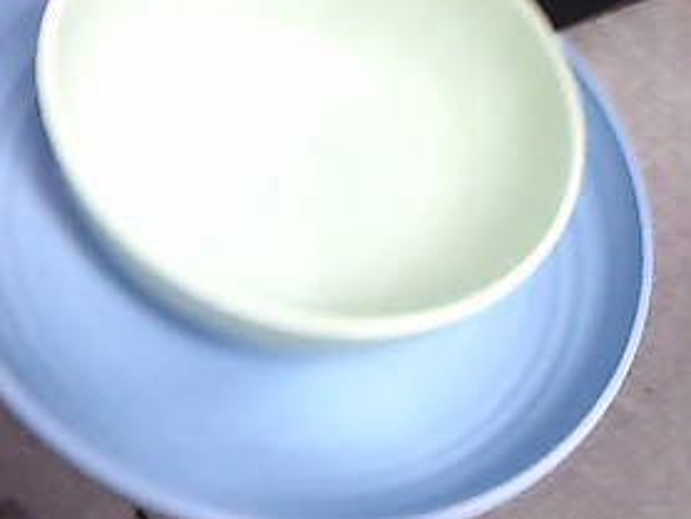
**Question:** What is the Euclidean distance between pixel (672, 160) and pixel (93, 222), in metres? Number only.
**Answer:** 0.230

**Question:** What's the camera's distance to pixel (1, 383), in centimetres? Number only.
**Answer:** 27.3

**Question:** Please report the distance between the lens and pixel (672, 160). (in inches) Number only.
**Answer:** 16.6

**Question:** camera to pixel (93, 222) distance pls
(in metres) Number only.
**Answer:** 0.293

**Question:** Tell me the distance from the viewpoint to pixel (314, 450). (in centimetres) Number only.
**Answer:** 30.7

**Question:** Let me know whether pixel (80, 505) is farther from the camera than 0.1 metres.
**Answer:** Yes

